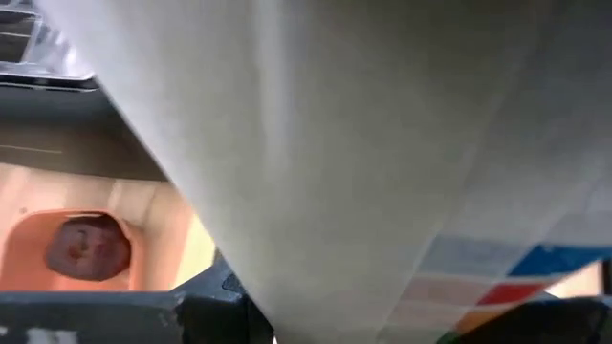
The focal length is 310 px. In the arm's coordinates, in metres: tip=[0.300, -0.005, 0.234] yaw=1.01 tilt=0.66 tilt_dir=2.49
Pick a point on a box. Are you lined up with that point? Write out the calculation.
Box: at (363, 143)
Spot straight below the gripper: (337, 229)
Gap right in the image ≈ -0.005 m, after correcting for the viewing angle (in raw pixels, the point is right of the landing spot)
Gap up in the image ≈ 0.005 m
Image right, in the arm's axes = (cos(yaw), sin(yaw)) = (cos(1.01), sin(1.01)) = (0.532, 0.847)
Image up, in the arm's axes = (-sin(yaw), cos(yaw)) = (-0.847, 0.532)
Move = gap right · image right + gap up · image up = -0.005 · (0.532, 0.847) + 0.005 · (-0.847, 0.532) = (-0.007, -0.002) m
New position = tip + move = (0.300, -0.005) + (-0.007, -0.002) = (0.293, -0.007) m
Length of the move = √((-0.007)² + (-0.002)²) = 0.007 m
Lined up (within 0.02 m)? 0.007 < 0.02, so yes
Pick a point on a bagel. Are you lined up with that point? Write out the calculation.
Bagel: at (87, 243)
Spot straight below the gripper: (337, 229)
Gap right in the image ≈ -0.191 m
Gap up in the image ≈ 0.010 m, after correcting for the viewing angle (in raw pixels, the point is below the landing spot)
Image right, in the arm's axes = (cos(yaw), sin(yaw)) = (cos(1.01), sin(1.01)) = (0.532, 0.847)
Image up, in the arm's axes = (-sin(yaw), cos(yaw)) = (-0.847, 0.532)
Move = gap right · image right + gap up · image up = -0.191 · (0.532, 0.847) + 0.010 · (-0.847, 0.532) = (-0.110, -0.156) m
New position = tip + move = (0.300, -0.005) + (-0.110, -0.156) = (0.190, -0.161) m
Length of the move = √((-0.110)² + (-0.156)²) = 0.191 m
Lined up (within 0.02 m)? 0.191 ≥ 0.02, so no
